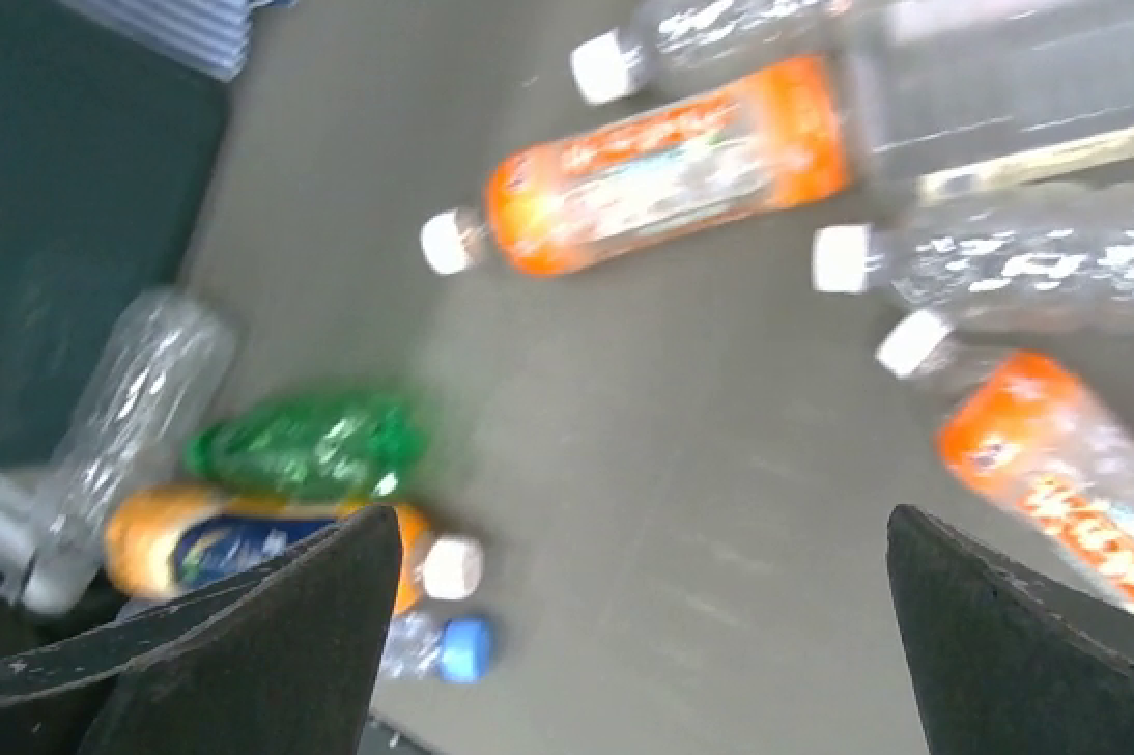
If an outpainting tool extended the scene outward past the orange bottle at (734, 152), away from the green plastic bottle at (305, 446), which border would grow, right or left? -> right
Shove the orange bottle at (734, 152) away from the green plastic bottle at (305, 446): does it go right or left in this picture? -> right
